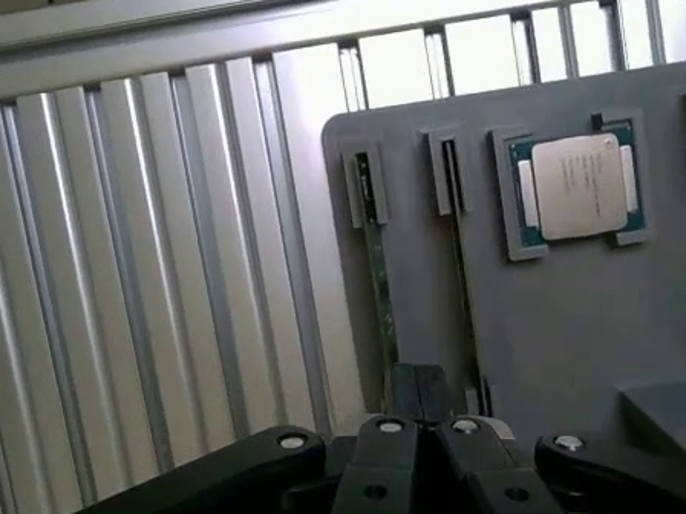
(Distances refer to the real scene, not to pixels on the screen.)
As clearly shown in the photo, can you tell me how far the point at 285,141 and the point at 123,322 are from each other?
0.117 meters

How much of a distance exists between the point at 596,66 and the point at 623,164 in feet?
0.166

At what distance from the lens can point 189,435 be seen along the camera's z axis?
301mm

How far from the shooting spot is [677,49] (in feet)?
0.865

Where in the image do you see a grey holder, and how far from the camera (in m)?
(570, 354), 0.276 m

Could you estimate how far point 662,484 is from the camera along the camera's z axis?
0.091 meters

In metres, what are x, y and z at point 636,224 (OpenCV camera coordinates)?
(0.127, -0.014, 0.255)

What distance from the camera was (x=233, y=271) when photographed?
29.0 centimetres

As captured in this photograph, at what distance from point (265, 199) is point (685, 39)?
0.682 feet

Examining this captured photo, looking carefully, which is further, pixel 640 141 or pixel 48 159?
pixel 48 159

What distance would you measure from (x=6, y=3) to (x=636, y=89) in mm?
1145

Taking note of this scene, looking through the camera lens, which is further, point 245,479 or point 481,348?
point 481,348

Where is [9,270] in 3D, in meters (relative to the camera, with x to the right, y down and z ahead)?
(-0.161, 0.006, 0.296)

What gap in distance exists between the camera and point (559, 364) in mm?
277

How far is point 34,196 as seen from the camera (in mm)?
292

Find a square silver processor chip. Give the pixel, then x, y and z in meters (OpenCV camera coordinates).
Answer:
[579, 188], at (0.101, -0.029, 0.252)

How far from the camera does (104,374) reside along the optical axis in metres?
0.300

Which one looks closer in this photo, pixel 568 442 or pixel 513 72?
pixel 568 442

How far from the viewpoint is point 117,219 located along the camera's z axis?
29.2 cm
